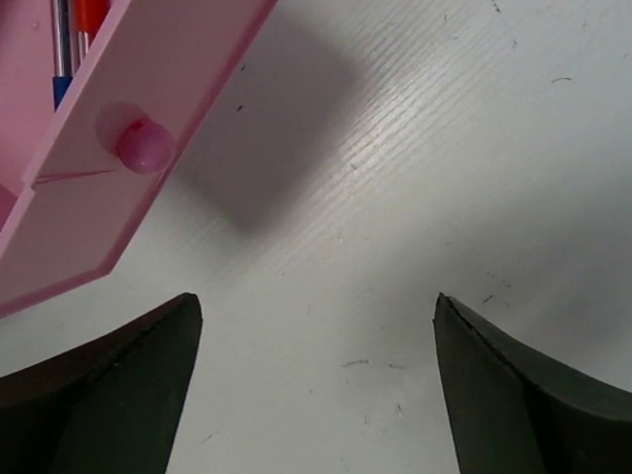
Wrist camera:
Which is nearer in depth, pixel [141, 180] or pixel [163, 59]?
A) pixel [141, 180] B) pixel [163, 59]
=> B) pixel [163, 59]
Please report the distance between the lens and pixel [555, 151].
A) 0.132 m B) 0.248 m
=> B) 0.248 m
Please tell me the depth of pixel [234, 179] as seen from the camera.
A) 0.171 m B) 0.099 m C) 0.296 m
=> C) 0.296 m
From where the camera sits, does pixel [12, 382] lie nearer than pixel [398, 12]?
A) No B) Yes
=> B) Yes
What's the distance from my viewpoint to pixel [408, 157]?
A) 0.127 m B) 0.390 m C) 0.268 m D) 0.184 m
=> C) 0.268 m
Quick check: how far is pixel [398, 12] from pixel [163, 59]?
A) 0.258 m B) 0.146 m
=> B) 0.146 m
